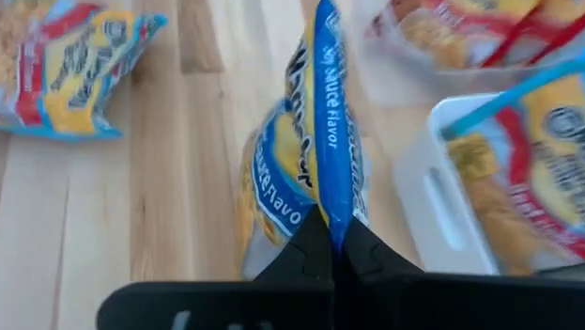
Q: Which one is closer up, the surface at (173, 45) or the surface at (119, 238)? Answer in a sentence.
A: Depth-wise, of the surface at (173, 45) and the surface at (119, 238), the nearer is the surface at (119, 238).
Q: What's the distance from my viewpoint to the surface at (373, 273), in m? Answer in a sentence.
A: From the lens, the surface at (373, 273) is about 0.061 m away.
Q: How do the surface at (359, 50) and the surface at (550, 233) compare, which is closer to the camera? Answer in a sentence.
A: In the comparison between the surface at (359, 50) and the surface at (550, 233), the closer to the camera is the surface at (550, 233).
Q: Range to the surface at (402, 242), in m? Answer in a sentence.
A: From the viewpoint of this photo, the surface at (402, 242) is 0.254 m away.
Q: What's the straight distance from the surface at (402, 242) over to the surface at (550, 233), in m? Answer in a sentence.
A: In the real scene, the surface at (402, 242) and the surface at (550, 233) are separated by 0.099 m, point to point.
